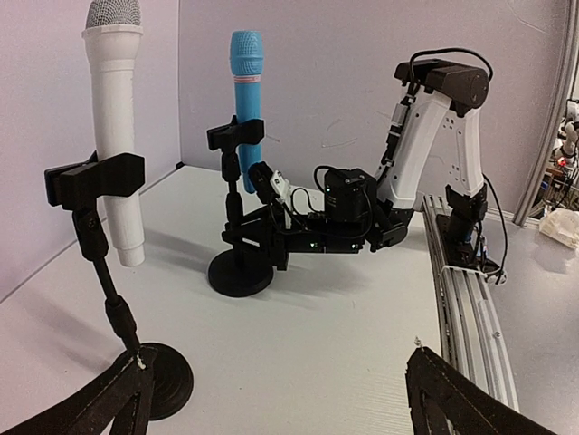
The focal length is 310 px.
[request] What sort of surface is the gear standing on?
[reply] It's standing on a plain white tabletop.
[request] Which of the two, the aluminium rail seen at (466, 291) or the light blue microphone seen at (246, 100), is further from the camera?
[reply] The aluminium rail
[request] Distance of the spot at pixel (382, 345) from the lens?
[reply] 15.7 inches
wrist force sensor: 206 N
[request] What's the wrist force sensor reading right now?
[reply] The wrist force sensor reads 206 N.
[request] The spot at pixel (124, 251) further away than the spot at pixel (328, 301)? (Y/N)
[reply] N
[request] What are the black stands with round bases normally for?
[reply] Holding microphones upright
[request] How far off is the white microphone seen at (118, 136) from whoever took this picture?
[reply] 8.3 inches
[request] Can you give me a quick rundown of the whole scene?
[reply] Two microphones, one white and one light blue, sit in black stands on a white table. A white and black robot arm reaches in from the right, with its gripper by the blue one. Pale walls close off the back and left, and the tips of a black gripper show at the bottom edge.
